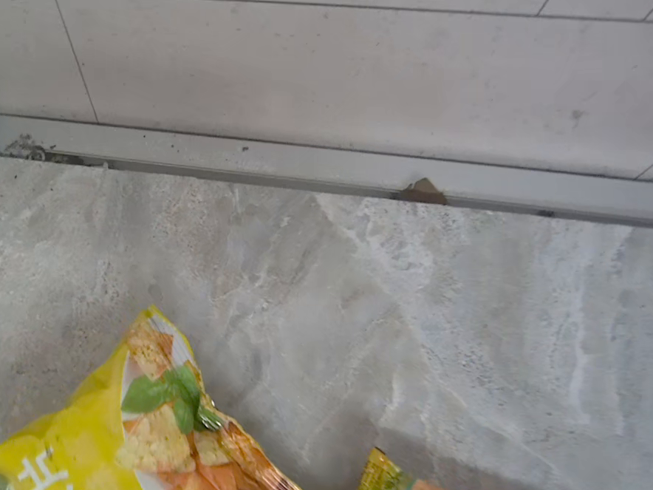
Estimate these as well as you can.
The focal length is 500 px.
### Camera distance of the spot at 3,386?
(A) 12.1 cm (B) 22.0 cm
(B)

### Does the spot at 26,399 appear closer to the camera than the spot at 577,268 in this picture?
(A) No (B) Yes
(B)

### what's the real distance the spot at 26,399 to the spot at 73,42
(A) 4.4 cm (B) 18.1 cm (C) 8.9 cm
(B)

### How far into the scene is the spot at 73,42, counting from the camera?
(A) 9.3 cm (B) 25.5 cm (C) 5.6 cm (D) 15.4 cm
(B)

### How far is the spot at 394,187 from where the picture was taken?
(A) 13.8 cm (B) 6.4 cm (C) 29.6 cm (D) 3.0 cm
(C)

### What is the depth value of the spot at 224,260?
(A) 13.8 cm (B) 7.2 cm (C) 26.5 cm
(C)

